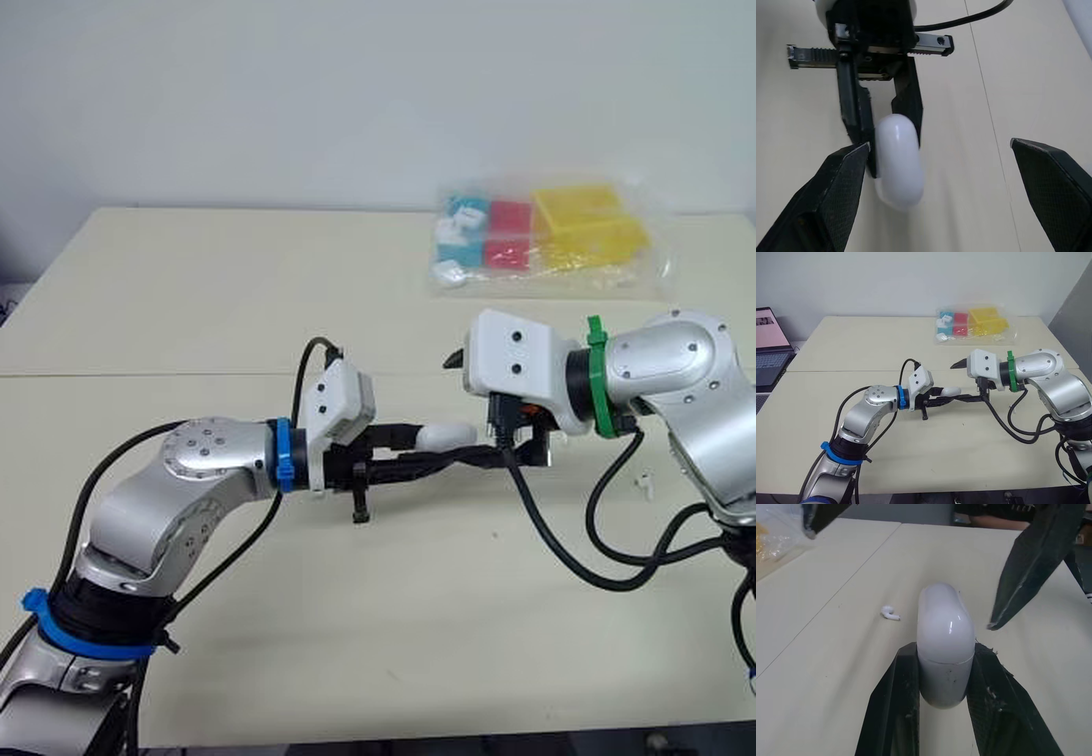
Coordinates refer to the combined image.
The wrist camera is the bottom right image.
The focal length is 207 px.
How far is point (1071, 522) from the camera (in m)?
0.077
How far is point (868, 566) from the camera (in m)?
0.395
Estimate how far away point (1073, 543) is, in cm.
7.5
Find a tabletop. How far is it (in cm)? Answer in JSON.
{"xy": [835, 662], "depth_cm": 22.5}
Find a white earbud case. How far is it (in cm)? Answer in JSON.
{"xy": [944, 630], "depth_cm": 6.7}
